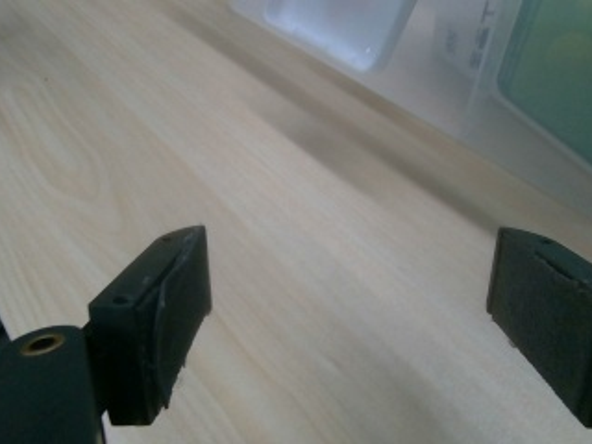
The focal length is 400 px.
### What's the camera depth reading for point column 396, row 32?
~151 millimeters

### Please report the distance between the lens and point column 369, row 23.
~156 millimeters

### From where this photo was taken, how far away is point column 165, row 36?
~282 millimeters

### Quick one: depth of point column 289, row 293?
~172 millimeters

### If you stretched a string from point column 420, row 69 straight to point column 428, row 235, how long would it be?
~111 millimeters

### I need to know: is point column 420, row 69 nearer the camera than point column 221, row 248 is?
no

### How far away from the viewer does point column 428, row 235 sit?
~177 millimeters

